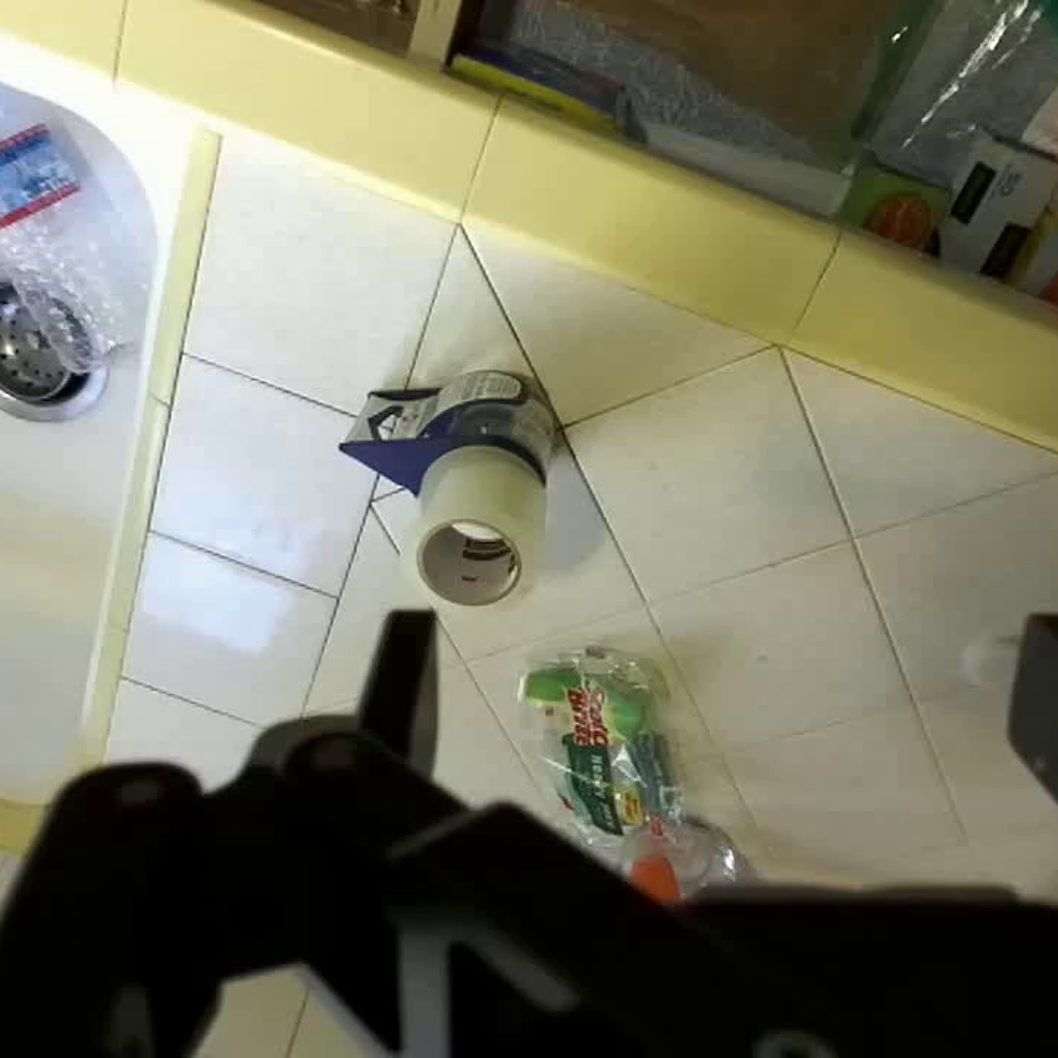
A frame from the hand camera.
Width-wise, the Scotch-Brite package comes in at 6.9 centimeters.
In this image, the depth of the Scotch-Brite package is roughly 56.8 centimeters.
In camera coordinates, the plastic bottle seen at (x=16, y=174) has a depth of 62.0 centimeters.
